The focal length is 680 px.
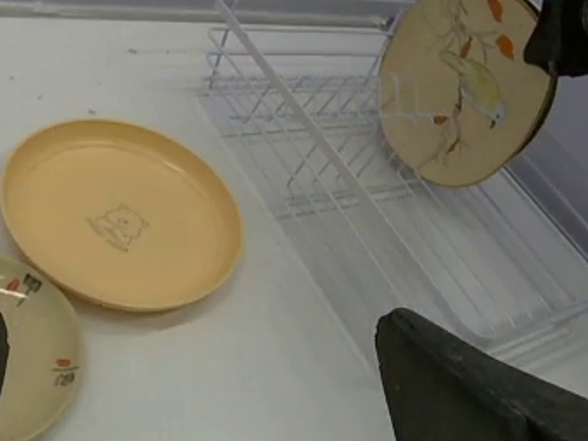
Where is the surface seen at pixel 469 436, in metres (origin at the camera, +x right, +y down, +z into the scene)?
(0.025, 0.031, 0.100)

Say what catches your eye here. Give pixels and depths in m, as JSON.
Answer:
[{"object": "small floral plate", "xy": [35, 351], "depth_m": 0.432}]

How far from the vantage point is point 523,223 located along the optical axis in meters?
0.813

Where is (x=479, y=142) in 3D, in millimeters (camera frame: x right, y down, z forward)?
(183, -77, 699)

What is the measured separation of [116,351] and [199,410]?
7.1 centimetres

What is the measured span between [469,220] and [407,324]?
0.659 meters

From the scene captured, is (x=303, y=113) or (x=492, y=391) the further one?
(x=303, y=113)

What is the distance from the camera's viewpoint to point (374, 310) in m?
0.607

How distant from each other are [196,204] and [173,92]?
0.525ft

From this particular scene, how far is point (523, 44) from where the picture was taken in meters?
0.675

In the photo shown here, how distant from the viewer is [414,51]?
75.4 centimetres

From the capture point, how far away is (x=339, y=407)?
1.701 ft

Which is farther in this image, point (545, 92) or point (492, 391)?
point (545, 92)

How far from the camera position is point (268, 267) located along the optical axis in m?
0.585

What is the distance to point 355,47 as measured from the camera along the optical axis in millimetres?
935

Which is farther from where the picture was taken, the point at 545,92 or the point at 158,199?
the point at 545,92

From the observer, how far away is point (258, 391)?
495 millimetres

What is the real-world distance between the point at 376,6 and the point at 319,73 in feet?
0.766
